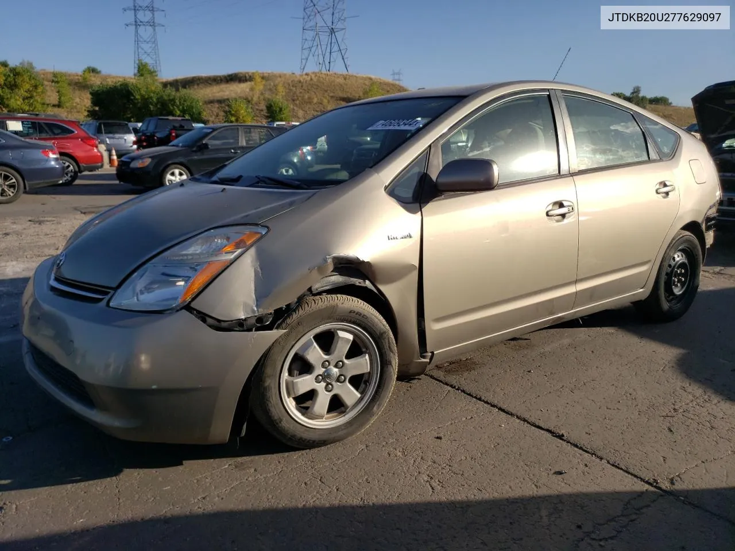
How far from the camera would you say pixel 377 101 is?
13.2ft

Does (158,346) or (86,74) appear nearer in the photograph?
(158,346)

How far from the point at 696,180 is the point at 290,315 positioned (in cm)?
349

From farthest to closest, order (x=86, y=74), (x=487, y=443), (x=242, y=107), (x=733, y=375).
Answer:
(x=86, y=74), (x=242, y=107), (x=733, y=375), (x=487, y=443)

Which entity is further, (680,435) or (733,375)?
(733,375)

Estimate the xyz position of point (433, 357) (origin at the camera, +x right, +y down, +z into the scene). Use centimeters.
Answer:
(34, 43, 329)

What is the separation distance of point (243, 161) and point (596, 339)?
9.07ft

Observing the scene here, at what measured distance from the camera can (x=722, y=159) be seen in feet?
26.6

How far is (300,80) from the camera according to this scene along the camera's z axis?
261ft

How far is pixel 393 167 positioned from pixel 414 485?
1.50 meters

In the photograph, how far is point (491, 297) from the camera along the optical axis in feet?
11.2

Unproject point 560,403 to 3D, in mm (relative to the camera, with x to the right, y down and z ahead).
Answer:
(1073, 712, 3508)

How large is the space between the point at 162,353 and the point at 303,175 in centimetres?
136

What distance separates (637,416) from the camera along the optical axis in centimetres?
336

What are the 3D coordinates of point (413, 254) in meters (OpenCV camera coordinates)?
(0.22, -0.10, 3.04)

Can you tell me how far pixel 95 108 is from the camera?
58.2 metres

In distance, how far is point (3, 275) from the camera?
5.95 metres

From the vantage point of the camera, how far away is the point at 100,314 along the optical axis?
2.54m

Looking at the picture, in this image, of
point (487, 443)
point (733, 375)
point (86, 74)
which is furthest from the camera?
point (86, 74)

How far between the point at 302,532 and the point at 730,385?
283cm

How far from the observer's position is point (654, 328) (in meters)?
4.80

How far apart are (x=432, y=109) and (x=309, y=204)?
3.52 ft
